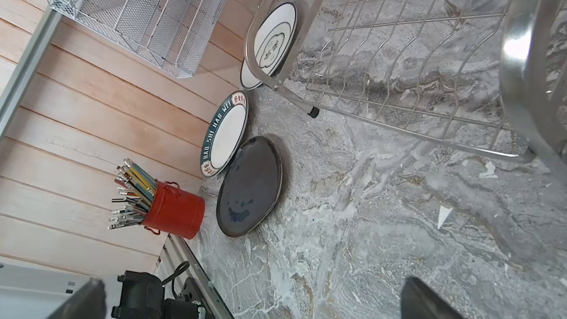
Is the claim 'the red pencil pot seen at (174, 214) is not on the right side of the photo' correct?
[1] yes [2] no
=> [1] yes
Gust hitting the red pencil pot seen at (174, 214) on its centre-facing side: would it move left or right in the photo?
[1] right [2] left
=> [2] left
